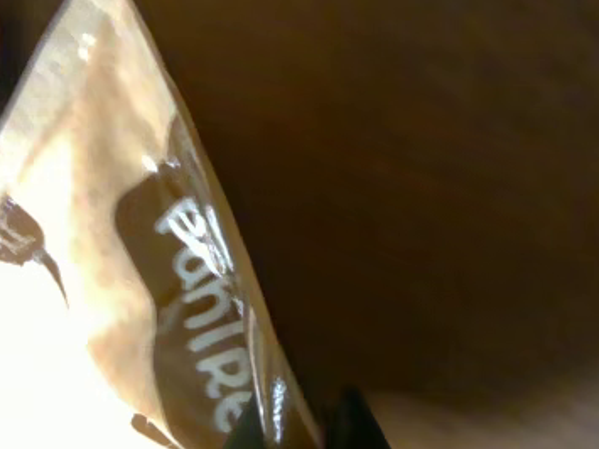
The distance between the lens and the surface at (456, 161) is 8.3 cm.
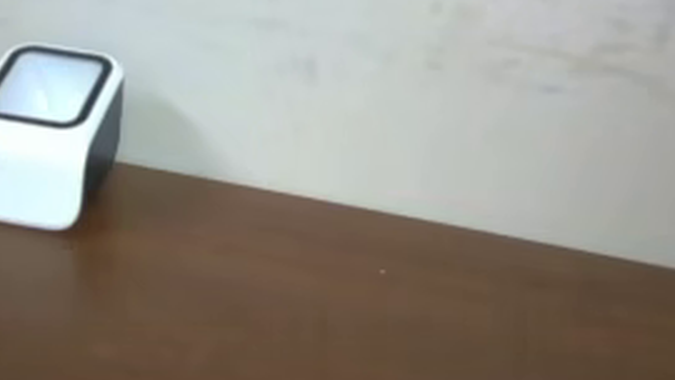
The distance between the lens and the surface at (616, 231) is 63.2 cm.
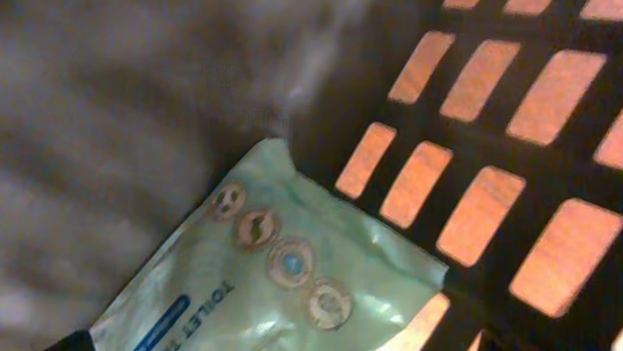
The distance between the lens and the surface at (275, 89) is 15.6 cm.
